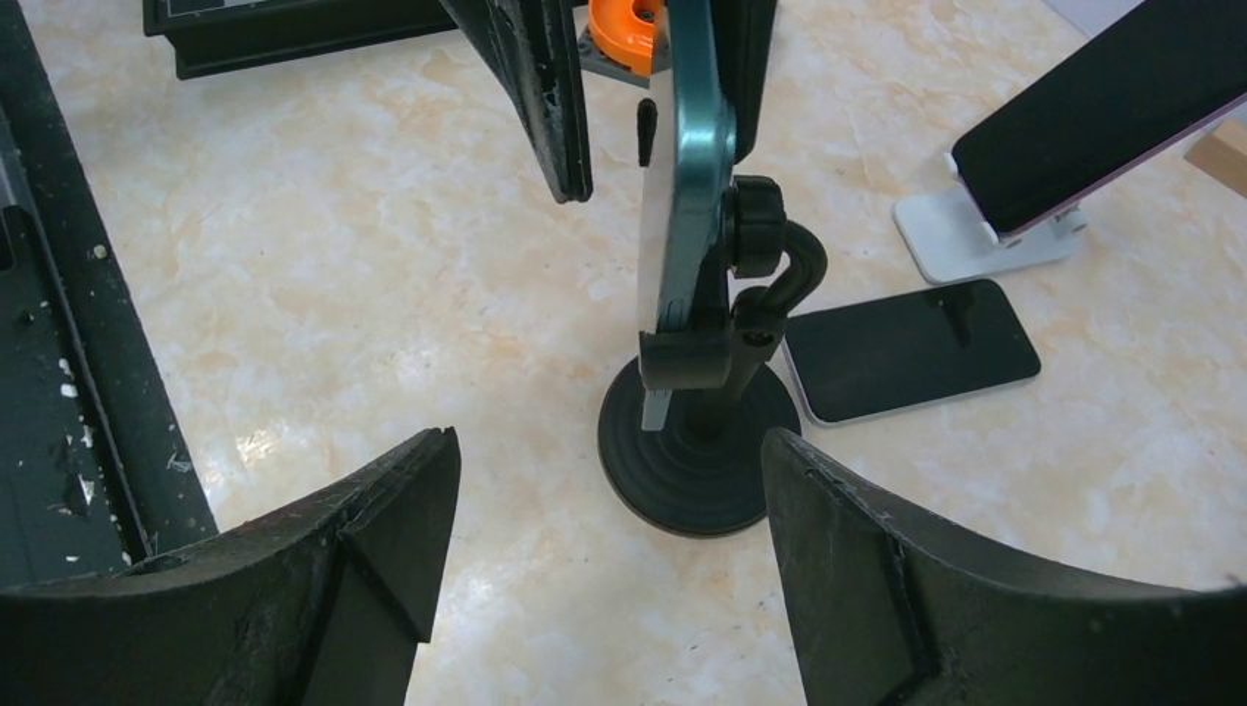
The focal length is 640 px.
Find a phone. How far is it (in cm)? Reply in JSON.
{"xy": [902, 352], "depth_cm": 37.9}
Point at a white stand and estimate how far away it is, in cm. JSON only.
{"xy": [959, 249], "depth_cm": 40.9}
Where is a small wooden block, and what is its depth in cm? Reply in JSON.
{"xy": [1218, 153], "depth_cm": 44.3}
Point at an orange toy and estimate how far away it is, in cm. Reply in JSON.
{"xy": [612, 33], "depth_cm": 44.9}
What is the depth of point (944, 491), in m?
0.353
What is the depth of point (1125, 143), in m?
0.317
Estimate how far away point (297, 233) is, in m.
0.404
